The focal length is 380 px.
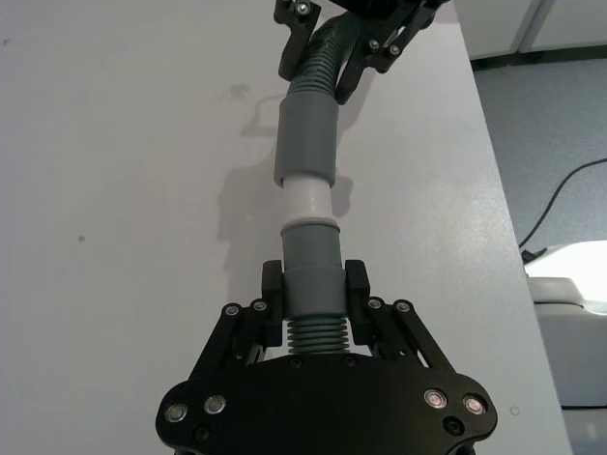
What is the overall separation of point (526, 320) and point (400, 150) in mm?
156

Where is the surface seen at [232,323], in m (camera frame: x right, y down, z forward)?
(-0.028, 0.037, 0.148)

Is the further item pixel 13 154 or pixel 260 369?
pixel 13 154

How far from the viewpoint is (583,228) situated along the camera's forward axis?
1.08 metres

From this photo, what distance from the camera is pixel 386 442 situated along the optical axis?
3.97 inches

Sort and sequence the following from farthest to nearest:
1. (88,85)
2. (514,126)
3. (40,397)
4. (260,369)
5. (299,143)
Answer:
(514,126)
(88,85)
(40,397)
(299,143)
(260,369)

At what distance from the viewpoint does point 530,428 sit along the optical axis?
0.733 ft

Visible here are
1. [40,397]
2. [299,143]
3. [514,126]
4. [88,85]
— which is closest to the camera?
[299,143]

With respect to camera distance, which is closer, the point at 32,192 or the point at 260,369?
the point at 260,369

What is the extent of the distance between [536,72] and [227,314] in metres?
1.55

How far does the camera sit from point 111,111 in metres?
0.35

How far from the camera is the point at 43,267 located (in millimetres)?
296

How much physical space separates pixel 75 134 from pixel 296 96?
0.26m

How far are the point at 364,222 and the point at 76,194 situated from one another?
0.791 feet

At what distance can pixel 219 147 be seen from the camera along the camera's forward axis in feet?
1.07

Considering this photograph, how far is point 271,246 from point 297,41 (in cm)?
15.0

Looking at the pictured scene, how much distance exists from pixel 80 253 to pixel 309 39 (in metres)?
0.24

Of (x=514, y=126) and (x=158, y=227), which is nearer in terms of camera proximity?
(x=158, y=227)

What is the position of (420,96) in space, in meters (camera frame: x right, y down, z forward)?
(0.103, -0.116, 0.333)

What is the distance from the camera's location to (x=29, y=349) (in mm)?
271

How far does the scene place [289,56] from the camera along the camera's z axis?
186 millimetres

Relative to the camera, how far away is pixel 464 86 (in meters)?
0.33

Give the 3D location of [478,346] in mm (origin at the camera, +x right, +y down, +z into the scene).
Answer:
(115, 78, 249)
